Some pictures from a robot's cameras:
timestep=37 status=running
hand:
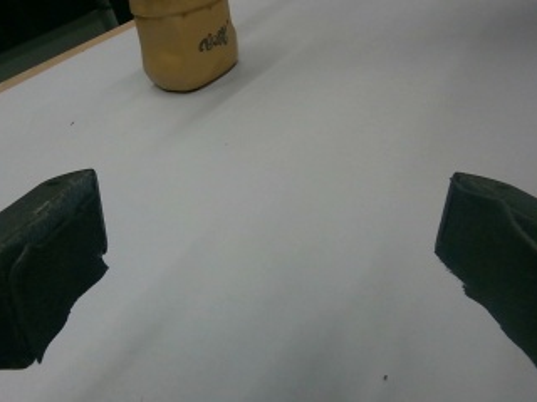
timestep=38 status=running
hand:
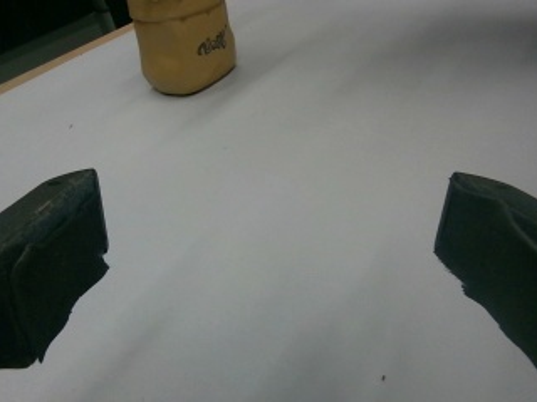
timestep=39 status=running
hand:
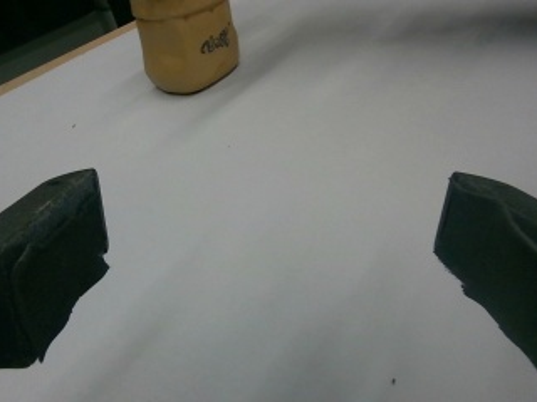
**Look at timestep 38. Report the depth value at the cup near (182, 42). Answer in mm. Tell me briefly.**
Maybe 274 millimeters.

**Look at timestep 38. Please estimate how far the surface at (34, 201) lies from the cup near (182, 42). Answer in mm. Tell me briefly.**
My estimate is 232 millimeters.

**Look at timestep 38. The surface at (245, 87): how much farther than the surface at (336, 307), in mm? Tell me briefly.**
About 150 millimeters further away.

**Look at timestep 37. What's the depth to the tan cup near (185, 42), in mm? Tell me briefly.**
Close to 273 millimeters.

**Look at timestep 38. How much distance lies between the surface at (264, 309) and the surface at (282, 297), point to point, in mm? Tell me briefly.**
Around 9 millimeters, point to point.

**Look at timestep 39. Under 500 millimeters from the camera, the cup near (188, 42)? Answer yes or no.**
Yes

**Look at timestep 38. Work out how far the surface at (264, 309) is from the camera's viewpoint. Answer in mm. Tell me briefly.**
Roughly 153 millimeters from the viewpoint.

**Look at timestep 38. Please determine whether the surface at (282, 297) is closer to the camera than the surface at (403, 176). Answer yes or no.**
Yes

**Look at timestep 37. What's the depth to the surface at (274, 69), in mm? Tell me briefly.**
313 millimeters or so.

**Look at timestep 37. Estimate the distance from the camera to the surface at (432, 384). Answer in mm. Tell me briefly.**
It's about 124 millimeters away.

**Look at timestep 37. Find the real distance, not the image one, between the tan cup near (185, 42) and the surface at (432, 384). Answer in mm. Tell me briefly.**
263 millimeters or so.

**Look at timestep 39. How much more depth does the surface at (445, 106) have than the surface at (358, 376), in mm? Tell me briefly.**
About 115 millimeters further away.

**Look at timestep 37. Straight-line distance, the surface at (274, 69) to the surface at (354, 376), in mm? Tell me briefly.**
Estimated: 255 millimeters.

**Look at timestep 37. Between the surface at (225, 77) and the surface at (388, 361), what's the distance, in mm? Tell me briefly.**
approx 256 millimeters

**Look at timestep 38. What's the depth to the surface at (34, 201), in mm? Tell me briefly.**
Estimated at 76 millimeters.

